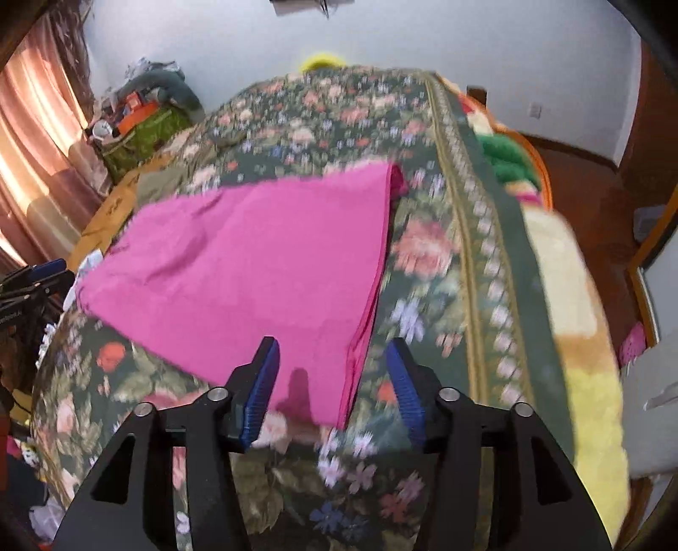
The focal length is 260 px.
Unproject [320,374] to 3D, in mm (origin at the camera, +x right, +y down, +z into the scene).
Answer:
(-6, 52, 141)

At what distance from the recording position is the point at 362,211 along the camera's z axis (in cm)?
20.5

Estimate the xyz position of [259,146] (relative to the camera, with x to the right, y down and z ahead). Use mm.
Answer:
(-115, -218, 371)

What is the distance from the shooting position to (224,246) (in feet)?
0.757

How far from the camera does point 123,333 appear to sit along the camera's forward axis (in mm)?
144

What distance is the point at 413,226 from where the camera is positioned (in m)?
0.208

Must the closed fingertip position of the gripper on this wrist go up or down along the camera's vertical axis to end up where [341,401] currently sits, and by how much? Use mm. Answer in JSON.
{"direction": "down", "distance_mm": 27}

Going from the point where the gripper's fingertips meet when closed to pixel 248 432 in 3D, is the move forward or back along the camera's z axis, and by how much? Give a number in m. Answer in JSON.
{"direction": "back", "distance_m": 0.063}

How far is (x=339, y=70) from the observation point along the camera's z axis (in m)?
0.586

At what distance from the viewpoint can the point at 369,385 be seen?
13.9 centimetres

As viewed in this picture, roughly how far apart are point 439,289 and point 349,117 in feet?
1.403

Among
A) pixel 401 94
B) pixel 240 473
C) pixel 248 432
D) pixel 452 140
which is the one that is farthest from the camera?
pixel 401 94

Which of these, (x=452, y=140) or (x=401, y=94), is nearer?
(x=452, y=140)

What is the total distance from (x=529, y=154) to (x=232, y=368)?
41.2cm

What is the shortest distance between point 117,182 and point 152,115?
60.3cm

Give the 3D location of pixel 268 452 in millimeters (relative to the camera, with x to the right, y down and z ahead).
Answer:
(-32, 89, 112)

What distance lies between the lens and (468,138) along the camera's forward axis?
0.279m

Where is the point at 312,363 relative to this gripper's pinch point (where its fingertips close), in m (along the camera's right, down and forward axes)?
(-0.012, 0.010, 0.016)

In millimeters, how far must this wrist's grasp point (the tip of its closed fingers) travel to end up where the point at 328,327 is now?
31

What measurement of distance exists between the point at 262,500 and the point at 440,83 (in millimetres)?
702

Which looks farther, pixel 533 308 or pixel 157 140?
pixel 157 140

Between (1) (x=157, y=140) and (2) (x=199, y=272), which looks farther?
(1) (x=157, y=140)

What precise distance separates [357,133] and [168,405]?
452 mm

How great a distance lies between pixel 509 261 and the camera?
157mm

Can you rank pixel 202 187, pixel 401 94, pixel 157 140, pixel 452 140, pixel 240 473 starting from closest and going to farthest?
pixel 240 473 < pixel 452 140 < pixel 202 187 < pixel 401 94 < pixel 157 140

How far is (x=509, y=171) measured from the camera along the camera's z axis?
0.237 metres

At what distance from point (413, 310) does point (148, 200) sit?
60.5 cm
